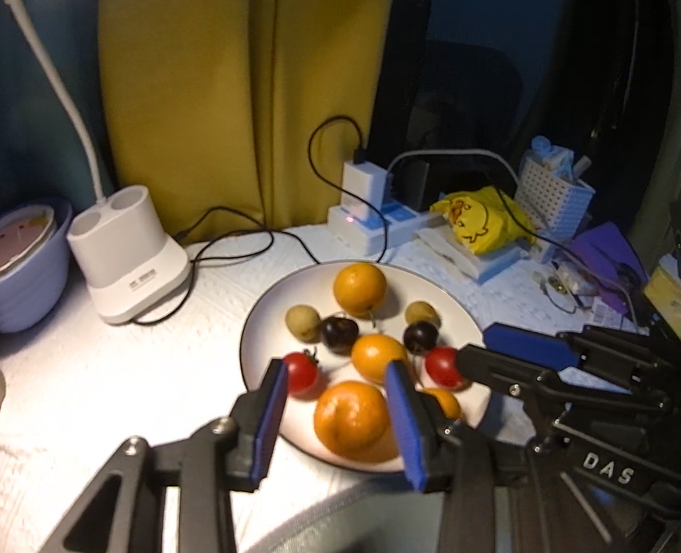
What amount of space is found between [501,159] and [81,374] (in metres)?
0.428

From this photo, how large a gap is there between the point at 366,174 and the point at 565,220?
0.320 meters

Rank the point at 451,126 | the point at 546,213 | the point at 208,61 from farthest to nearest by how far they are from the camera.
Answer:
the point at 451,126, the point at 546,213, the point at 208,61

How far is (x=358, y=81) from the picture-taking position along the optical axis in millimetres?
248

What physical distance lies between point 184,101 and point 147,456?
0.859ft

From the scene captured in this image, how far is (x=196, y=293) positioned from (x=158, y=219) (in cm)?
8.9

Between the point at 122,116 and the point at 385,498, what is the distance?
14.04 inches

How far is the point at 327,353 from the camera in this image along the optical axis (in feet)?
0.713

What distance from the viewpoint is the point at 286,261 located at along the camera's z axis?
30.8 centimetres

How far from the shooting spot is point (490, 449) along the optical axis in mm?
66

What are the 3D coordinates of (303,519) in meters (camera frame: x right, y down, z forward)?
(-0.020, 0.133, 0.128)

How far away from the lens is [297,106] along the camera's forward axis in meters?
0.261

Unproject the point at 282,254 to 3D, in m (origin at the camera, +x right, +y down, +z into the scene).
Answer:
(-0.060, -0.023, 0.315)

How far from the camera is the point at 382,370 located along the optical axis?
186 mm

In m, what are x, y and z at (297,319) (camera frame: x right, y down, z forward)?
(-0.030, 0.030, 0.214)

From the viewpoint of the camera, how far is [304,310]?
21.8cm

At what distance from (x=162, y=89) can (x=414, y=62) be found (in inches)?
11.99

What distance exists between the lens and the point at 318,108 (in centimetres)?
26.7

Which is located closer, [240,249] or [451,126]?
[240,249]

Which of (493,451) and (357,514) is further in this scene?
(357,514)

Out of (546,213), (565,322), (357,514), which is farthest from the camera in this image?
(546,213)

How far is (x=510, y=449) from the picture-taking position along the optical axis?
6.4 centimetres

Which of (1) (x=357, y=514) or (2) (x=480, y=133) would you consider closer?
(1) (x=357, y=514)
